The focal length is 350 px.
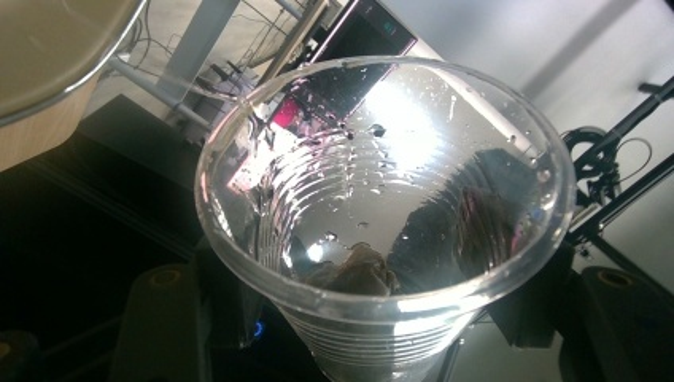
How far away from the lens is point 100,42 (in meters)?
0.13

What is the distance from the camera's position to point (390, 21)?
1731 mm

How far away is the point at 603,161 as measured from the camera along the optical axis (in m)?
1.41

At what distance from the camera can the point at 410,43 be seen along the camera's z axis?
1763 millimetres

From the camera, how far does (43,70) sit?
11.7 cm

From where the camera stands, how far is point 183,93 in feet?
6.12

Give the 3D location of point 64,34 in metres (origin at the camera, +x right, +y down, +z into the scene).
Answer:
(-0.096, -0.055, 0.120)

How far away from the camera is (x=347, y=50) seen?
182.1cm

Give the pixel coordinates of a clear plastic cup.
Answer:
(382, 215)

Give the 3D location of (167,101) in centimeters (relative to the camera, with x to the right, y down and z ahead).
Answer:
(-90.7, -48.1, 185.0)

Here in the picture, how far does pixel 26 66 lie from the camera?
0.11 metres
